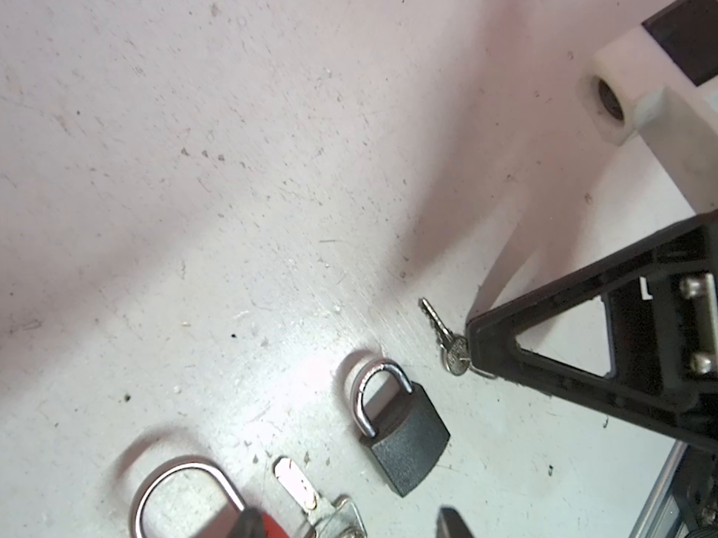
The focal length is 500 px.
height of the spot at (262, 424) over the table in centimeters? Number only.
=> 0.0
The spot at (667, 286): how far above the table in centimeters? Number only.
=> 8.2
